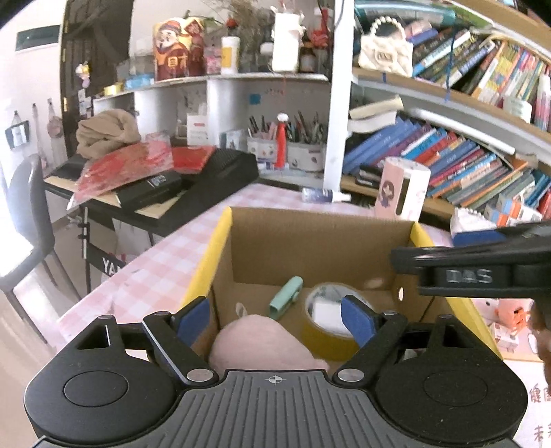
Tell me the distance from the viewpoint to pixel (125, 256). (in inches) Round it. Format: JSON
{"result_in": 45}
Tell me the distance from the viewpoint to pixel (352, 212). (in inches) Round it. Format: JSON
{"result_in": 22}
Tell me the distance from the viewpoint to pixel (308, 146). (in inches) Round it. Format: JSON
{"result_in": 29}
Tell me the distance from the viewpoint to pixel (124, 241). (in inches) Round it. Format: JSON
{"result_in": 46}
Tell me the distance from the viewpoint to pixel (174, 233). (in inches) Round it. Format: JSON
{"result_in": 18}
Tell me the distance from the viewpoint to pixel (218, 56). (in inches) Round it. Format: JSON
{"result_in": 25}
